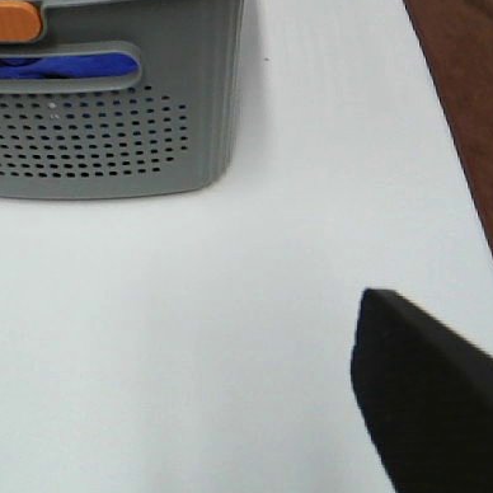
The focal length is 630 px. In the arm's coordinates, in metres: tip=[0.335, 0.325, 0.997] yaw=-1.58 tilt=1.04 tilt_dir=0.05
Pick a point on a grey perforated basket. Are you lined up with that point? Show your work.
Grey perforated basket: at (87, 109)
Going straight down, the gripper lands: below the image
Offset right in the image ≈ -0.057 m
Offset up in the image ≈ 0.225 m
Image right, in the arm's axes = (cos(yaw), sin(yaw)) = (cos(-1.58), sin(-1.58)) = (-0.009, -1.000)
Image up, in the arm's axes = (-sin(yaw), cos(yaw)) = (1.000, -0.009)
Move = offset right * image right + offset up * image up = -0.057 * (-0.009, -1.000) + 0.225 * (1.000, -0.009) = (0.226, 0.055) m
New position = tip + move = (0.335, 0.325) + (0.226, 0.055) = (0.561, 0.380) m
Length of the move = sqrt(0.226^2 + 0.055^2) = 0.233 m
Lined up (within 0.02 m)? 0.233 >= 0.02, so no
